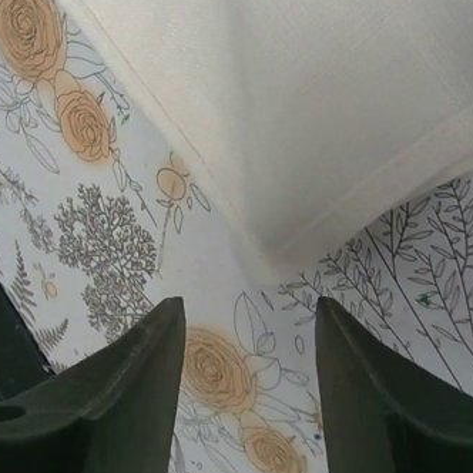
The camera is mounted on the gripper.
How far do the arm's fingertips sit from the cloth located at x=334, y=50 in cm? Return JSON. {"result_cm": 7.2}
